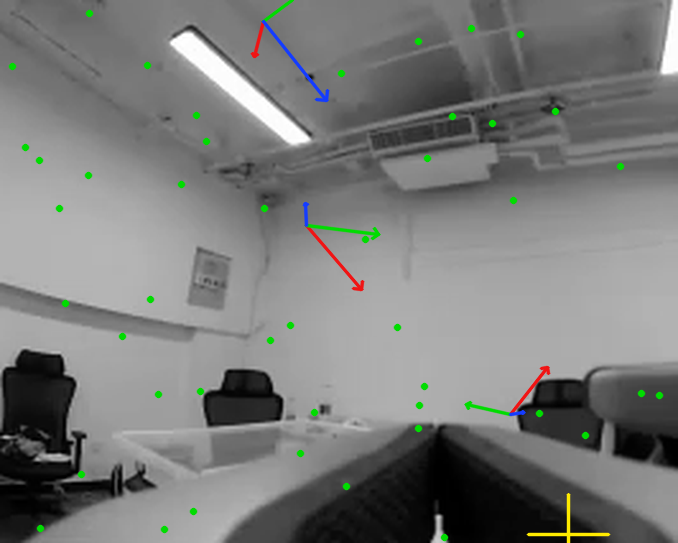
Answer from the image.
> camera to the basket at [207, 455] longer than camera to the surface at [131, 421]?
No
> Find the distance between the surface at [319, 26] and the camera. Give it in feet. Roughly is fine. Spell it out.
Eight feet
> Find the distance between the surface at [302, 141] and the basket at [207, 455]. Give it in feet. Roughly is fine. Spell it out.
Eight feet
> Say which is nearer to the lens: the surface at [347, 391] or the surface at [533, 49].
The surface at [533, 49]
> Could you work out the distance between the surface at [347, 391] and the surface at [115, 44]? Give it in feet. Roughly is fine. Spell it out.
Eleven feet
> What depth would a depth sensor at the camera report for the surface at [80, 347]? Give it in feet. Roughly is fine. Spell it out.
Nine feet
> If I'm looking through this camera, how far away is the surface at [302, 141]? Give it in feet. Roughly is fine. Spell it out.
Nine feet
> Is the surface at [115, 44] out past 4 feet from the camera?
Yes
